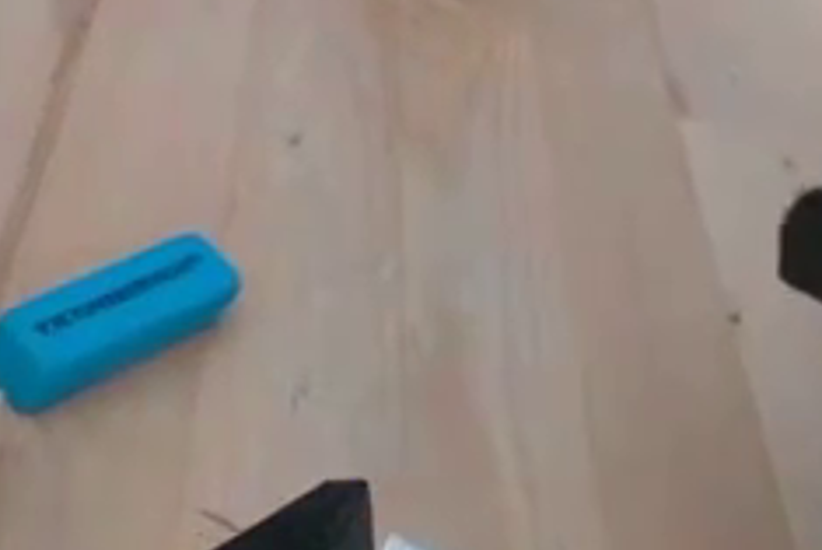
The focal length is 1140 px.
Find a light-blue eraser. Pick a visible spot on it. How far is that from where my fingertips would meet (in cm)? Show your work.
Where the fingertips would meet: pixel (641, 525), depth: about 10.9 cm
Light-blue eraser: pixel (155, 299), depth: about 25.9 cm
Ahead = object depth - fingertip depth = 25.9 - 10.9 = 15.0 cm
Right of the fingertips: about -9.6 cm
Down from the fingertips: about -2.6 cm
Straight-line distance = sqrt(ahead^2 + right^2 + down^2) = sqrt(15.0^2 + (-9.6)^2 + (-2.6)^2) = 18.0 cm
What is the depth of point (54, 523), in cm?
22.7
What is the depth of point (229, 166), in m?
0.312
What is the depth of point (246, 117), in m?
0.329
